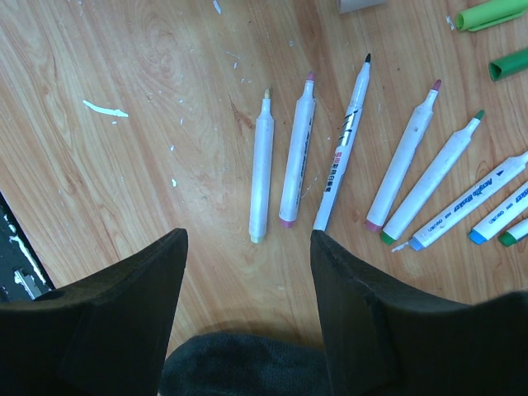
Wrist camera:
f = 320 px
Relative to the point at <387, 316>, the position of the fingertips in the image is higher.
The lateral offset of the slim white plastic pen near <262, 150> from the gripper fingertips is 0.7 cm to the right.
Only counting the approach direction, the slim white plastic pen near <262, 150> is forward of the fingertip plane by 9.0 cm.
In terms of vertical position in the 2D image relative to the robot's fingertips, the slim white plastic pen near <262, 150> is further up.
